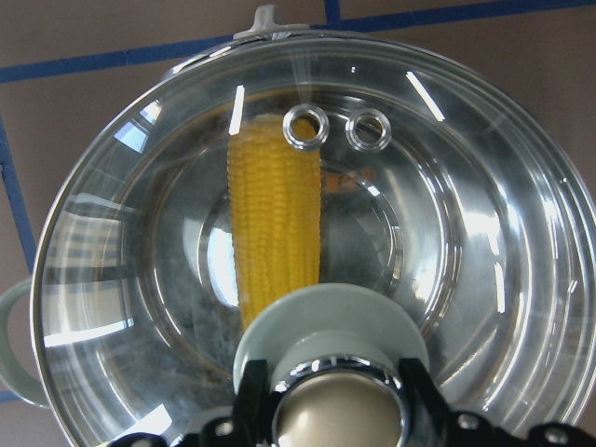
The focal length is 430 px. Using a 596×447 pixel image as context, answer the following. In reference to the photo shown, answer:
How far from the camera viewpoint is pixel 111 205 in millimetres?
188

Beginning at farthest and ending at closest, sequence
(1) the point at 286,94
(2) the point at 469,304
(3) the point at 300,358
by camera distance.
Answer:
1. (2) the point at 469,304
2. (1) the point at 286,94
3. (3) the point at 300,358

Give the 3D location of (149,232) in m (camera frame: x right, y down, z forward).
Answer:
(-0.083, 0.006, 0.231)

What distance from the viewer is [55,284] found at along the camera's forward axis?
0.177 m

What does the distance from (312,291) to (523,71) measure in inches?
10.11

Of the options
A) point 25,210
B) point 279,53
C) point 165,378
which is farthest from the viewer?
point 25,210

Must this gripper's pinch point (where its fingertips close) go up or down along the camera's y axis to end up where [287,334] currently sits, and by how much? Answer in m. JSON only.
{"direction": "up", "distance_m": 0.021}

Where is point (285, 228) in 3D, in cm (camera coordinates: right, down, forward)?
(-1.0, 0.4, 22.6)

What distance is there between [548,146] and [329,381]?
131 mm

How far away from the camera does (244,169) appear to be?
221 mm

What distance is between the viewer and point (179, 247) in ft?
0.838

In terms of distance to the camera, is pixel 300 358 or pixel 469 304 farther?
pixel 469 304

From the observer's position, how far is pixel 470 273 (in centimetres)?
26.4

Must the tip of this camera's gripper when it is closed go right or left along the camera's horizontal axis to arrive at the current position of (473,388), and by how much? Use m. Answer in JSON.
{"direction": "right", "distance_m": 0.080}

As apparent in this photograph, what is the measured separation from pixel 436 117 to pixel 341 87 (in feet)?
0.153

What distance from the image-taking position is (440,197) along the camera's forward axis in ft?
0.840

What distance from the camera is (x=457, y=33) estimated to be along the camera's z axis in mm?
298

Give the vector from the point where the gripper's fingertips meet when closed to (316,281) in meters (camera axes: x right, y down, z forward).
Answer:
(-0.004, -0.025, 0.087)

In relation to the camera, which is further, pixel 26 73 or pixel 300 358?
pixel 26 73

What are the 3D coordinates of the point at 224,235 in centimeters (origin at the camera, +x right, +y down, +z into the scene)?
(-4.9, 0.9, 27.0)

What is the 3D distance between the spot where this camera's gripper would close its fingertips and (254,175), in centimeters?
10.9

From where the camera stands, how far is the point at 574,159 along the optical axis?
323 mm

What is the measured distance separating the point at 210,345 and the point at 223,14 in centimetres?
21.7

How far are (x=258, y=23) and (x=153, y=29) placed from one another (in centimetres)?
12.5

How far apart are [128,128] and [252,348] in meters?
0.096

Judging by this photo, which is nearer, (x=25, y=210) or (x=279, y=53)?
(x=279, y=53)

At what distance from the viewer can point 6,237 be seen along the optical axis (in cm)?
31.3
